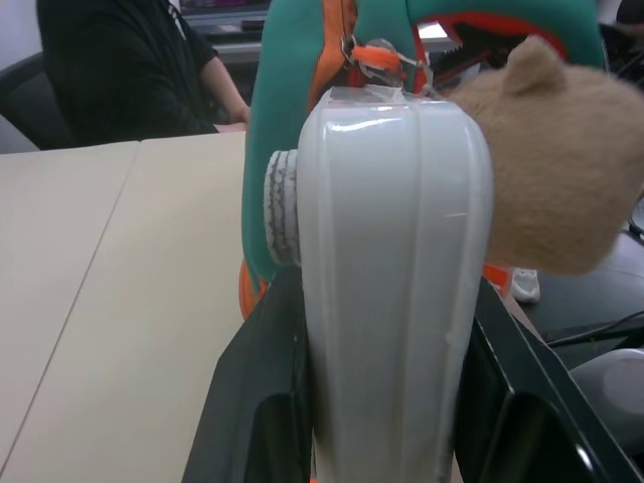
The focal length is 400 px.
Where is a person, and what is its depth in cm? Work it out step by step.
Pixel: (131, 71)
Opposite edges: (47, 74), (217, 58)
Span in the image = sqrt((217 - 47)^2 + (74 - 58)^2) = 171 px
True span: about 37.3 cm
Depth = focal length * true span / span in the image = 400 * 37.3 / 171 = 87.3 cm
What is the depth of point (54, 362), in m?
0.323
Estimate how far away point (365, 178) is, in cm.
5.7
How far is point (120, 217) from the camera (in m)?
0.467
